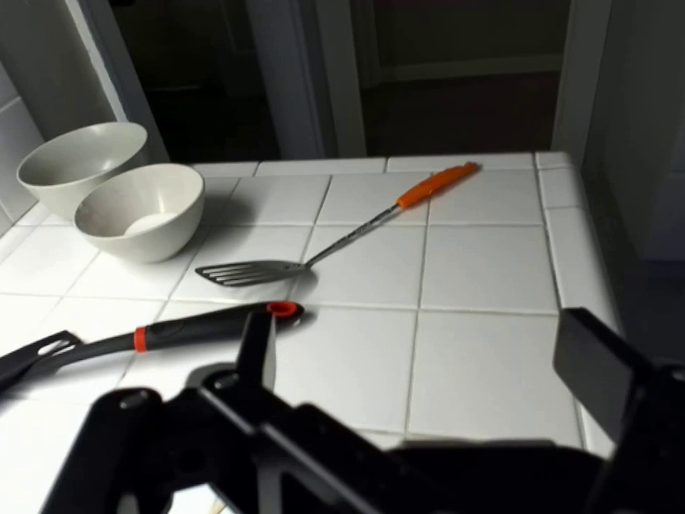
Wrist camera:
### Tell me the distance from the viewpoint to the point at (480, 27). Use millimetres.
Looks like 2525 millimetres.

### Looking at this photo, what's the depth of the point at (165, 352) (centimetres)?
Looks like 40.8 centimetres.

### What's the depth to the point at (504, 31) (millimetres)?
Its depth is about 2519 millimetres.

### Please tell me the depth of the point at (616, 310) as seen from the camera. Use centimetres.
38.5 centimetres from the camera.

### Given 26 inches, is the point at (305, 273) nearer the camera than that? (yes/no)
Yes.

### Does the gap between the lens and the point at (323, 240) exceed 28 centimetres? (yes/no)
Yes.

